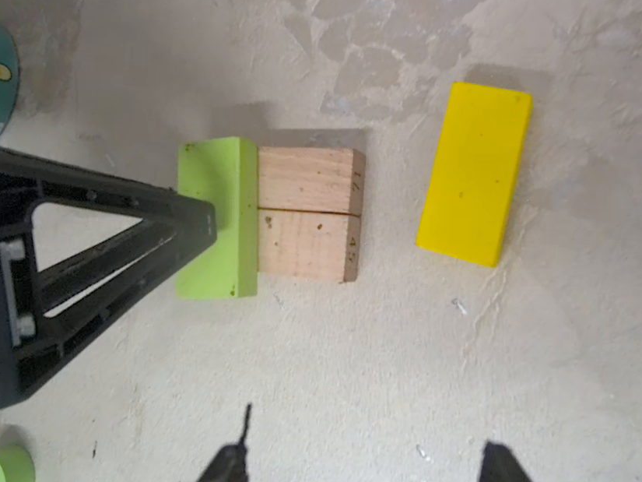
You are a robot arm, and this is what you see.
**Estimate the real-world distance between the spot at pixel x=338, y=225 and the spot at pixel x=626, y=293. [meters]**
The direct distance between the spot at pixel x=338, y=225 and the spot at pixel x=626, y=293 works out to 0.106 meters.

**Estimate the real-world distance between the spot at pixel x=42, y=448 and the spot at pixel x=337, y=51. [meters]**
The direct distance between the spot at pixel x=42, y=448 and the spot at pixel x=337, y=51 works out to 0.235 meters.

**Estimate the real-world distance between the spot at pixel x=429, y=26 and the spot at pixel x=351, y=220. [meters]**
The direct distance between the spot at pixel x=429, y=26 and the spot at pixel x=351, y=220 works out to 0.083 meters.

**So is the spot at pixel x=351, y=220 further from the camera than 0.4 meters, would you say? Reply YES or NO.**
NO

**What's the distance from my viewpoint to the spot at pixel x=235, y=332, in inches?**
Relative to the camera, the spot at pixel x=235, y=332 sits at a depth of 9.6 inches.

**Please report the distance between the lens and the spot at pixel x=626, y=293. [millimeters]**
The camera is separated from the spot at pixel x=626, y=293 by 179 millimeters.

